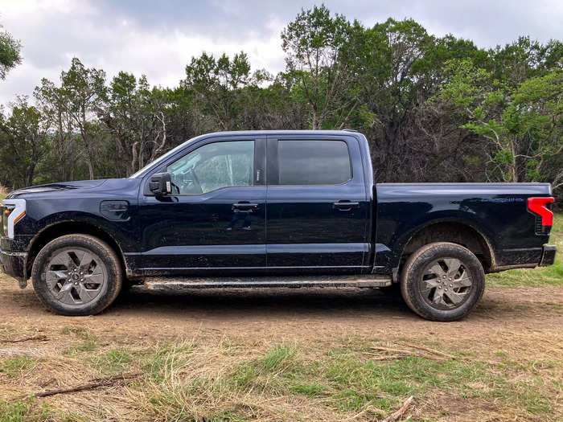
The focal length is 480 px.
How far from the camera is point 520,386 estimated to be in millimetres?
3176

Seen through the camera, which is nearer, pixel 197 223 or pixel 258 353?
pixel 258 353

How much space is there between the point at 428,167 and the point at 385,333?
2681cm

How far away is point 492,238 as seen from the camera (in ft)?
16.3

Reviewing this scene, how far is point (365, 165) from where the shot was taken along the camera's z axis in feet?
16.7

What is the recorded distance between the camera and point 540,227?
16.3ft

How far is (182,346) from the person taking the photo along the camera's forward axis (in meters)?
3.77

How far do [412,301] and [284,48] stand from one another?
2949cm

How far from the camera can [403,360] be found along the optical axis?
12.0 feet

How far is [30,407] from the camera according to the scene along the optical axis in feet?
8.89

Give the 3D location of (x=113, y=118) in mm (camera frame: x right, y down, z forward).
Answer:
(-13305, -7338, 37781)

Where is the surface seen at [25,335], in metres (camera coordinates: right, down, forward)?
(-2.22, 1.08, 4.12)

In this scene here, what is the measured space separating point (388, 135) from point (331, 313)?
27565 mm

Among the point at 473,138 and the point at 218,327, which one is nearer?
the point at 218,327

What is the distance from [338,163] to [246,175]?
99 cm

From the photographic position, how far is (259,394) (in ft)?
9.75

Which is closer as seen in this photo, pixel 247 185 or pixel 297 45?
pixel 247 185

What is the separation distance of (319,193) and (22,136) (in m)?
45.2

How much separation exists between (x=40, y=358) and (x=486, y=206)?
4298 millimetres

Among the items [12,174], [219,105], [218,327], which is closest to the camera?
[218,327]

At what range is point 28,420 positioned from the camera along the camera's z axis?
8.46ft

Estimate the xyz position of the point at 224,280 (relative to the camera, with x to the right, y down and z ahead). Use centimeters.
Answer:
(-58, 72, 488)

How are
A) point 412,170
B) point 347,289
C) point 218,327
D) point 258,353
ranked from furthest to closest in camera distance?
point 412,170
point 347,289
point 218,327
point 258,353
